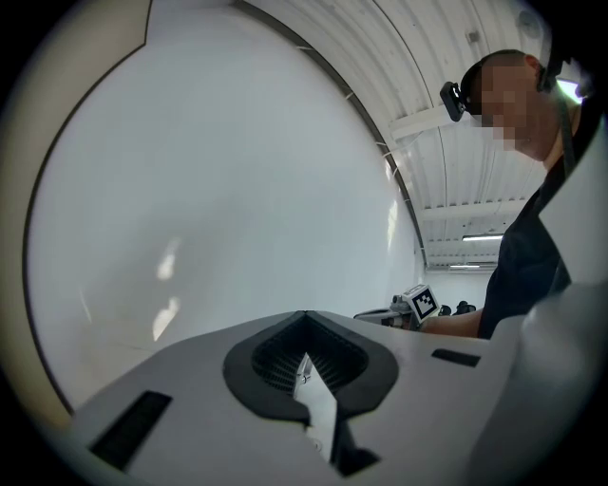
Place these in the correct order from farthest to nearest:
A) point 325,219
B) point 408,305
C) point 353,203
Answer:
1. point 353,203
2. point 325,219
3. point 408,305

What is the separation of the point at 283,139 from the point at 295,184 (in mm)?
201

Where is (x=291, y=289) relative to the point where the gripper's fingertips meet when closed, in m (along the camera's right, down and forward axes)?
(-0.056, 0.106, 0.390)

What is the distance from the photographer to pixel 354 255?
31.89 inches

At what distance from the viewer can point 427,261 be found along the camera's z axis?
16.125 feet

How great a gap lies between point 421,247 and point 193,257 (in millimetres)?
5204

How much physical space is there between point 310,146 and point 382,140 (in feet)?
4.16

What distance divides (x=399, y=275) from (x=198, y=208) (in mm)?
2053

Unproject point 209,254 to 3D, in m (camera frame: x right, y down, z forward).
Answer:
(-0.244, 0.026, 0.329)

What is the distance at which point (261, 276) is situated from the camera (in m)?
0.43

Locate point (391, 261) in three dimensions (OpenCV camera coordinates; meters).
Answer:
(0.921, 0.178, 1.377)

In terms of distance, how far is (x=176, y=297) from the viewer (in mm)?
265

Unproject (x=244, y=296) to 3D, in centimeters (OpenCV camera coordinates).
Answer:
(-17.4, 15.1, 38.6)

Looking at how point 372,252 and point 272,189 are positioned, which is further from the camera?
point 372,252

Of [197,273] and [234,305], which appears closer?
[197,273]

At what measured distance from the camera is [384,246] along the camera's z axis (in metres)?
1.20

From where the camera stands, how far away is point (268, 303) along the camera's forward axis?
43.6 cm

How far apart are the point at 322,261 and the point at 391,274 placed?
3.815ft

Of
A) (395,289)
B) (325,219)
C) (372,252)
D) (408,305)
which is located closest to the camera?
(408,305)

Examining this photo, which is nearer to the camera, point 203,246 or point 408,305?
point 408,305

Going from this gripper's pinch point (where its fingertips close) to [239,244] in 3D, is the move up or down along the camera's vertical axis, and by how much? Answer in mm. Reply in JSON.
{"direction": "up", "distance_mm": 54}

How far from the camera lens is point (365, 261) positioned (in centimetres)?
90.9

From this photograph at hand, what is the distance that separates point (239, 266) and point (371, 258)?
904 millimetres

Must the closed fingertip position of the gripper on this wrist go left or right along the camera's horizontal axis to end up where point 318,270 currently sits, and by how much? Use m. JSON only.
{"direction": "right", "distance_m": 0.052}

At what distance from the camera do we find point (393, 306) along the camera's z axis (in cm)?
31.2

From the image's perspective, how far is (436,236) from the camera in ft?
10.54

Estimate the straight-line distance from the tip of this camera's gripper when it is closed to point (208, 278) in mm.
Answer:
335
